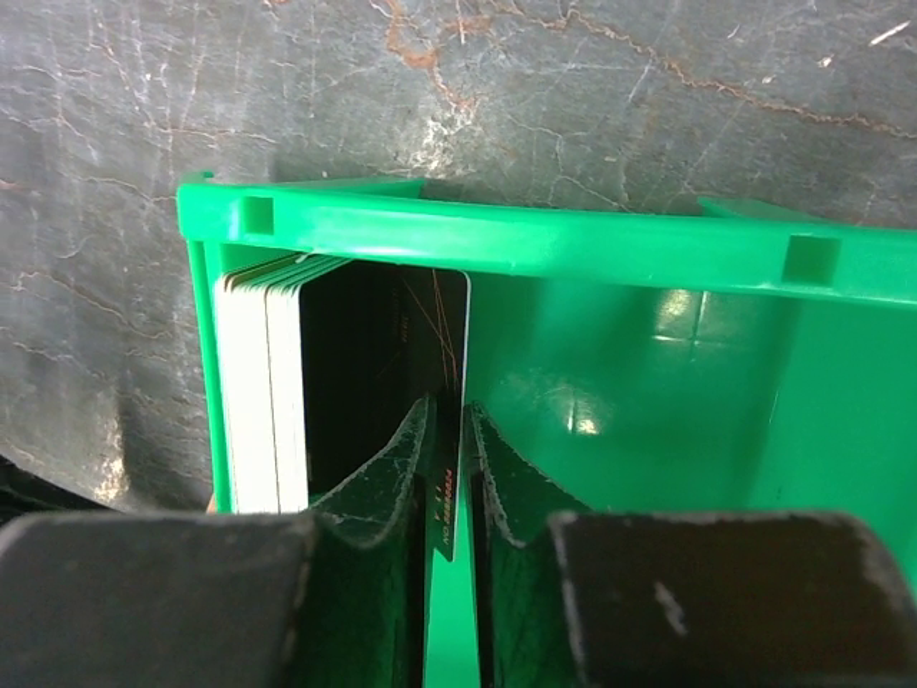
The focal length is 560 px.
Is the green plastic bin at (718, 359) right of the gripper or left of it? Answer: right
Along the approach direction, how far is the green plastic bin at (718, 359) past the fingertips? Measure in centimeters. Digits only. Answer: 1.6
